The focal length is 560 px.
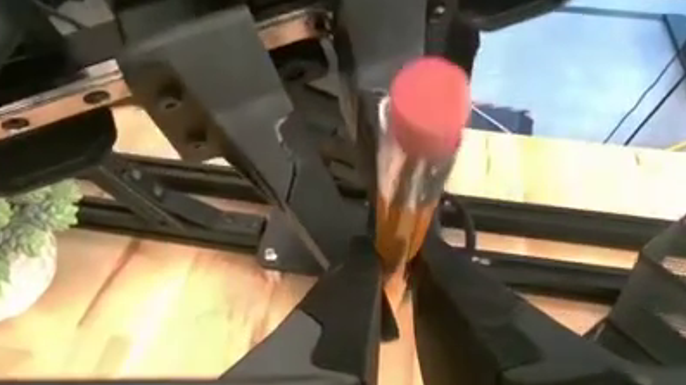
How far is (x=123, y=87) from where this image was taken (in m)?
0.122

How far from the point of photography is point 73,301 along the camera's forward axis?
0.393 m

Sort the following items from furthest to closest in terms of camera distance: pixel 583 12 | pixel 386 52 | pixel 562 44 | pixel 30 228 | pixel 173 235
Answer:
1. pixel 583 12
2. pixel 562 44
3. pixel 173 235
4. pixel 30 228
5. pixel 386 52

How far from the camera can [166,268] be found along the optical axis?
413 millimetres

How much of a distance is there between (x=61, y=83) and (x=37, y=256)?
0.289 meters

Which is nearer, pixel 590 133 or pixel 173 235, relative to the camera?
pixel 173 235

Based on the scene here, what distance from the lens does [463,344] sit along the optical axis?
0.234 feet

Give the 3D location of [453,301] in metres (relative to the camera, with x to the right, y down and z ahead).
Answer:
(0.015, 0.015, 0.076)

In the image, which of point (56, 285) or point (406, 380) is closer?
point (406, 380)

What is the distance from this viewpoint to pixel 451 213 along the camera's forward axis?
416mm

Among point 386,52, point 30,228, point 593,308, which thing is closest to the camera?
point 386,52

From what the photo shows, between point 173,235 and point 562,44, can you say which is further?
point 562,44

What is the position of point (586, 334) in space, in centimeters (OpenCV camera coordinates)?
(15.7, 9.1, 36.5)

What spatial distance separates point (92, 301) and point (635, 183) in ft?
1.420

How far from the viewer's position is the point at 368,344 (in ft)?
0.225

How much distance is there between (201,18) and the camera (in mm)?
116

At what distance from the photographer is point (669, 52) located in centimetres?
212.7

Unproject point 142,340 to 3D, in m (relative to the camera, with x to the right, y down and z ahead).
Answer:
(-0.131, 0.097, 0.371)

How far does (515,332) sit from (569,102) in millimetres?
2020

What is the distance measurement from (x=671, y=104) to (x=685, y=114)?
61 millimetres

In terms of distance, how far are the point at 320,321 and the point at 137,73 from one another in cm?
7.3

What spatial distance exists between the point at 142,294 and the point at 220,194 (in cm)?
9.3

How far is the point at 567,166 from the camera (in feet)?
1.574
